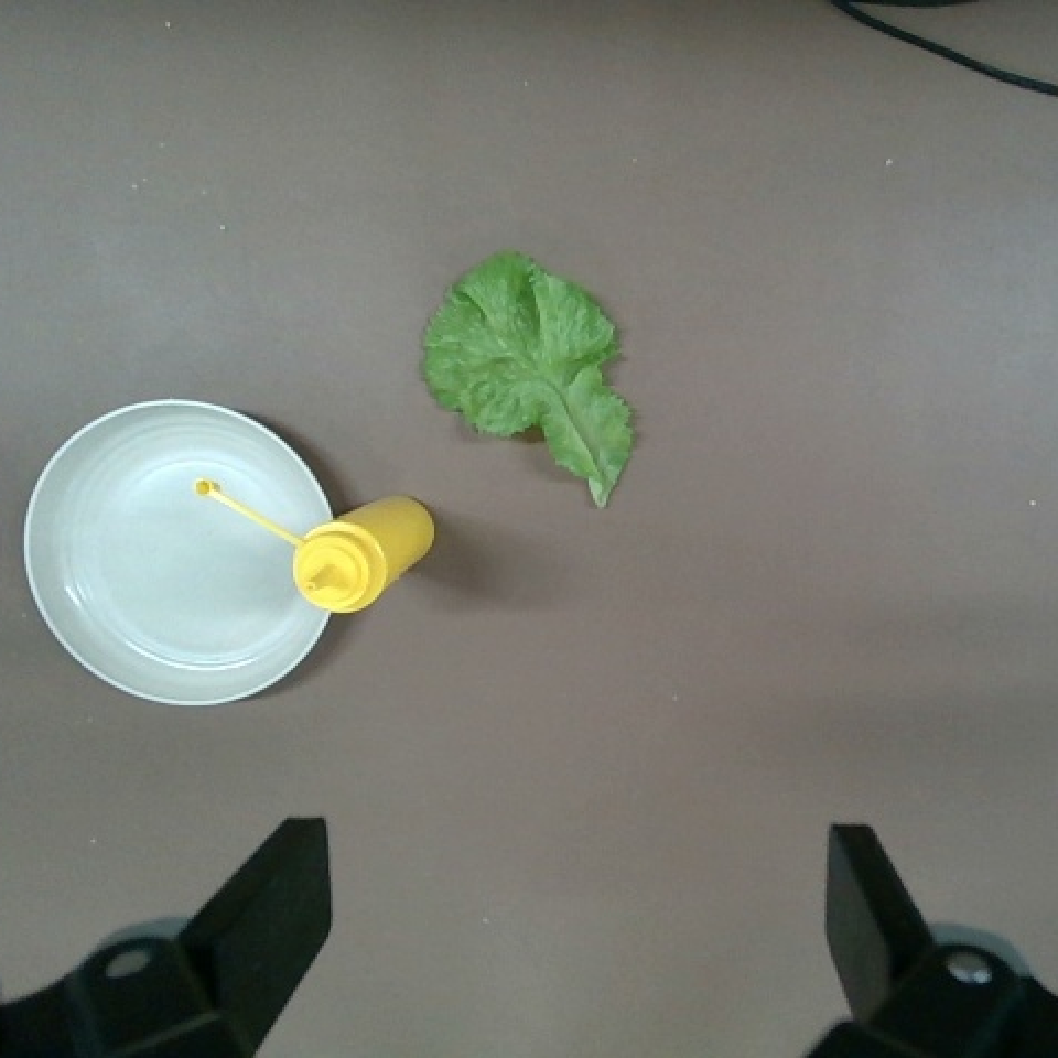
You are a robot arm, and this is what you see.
- Looking at the gripper camera image, is the leaf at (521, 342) narrower than 30 centimetres?
(1) Yes
(2) No
- 1
- Relative to the yellow bottle at (369, 545), where is the leaf at (521, 342) along the camera's left/right, up/down and forward/back axes?
(1) right: 6.2 centimetres, up: 12.9 centimetres and forward: 11.3 centimetres
(2) right: 6.2 centimetres, down: 12.9 centimetres and forward: 11.3 centimetres
(3) left: 6.2 centimetres, down: 12.9 centimetres and forward: 11.3 centimetres
(4) left: 6.2 centimetres, up: 12.9 centimetres and forward: 11.3 centimetres
- 1
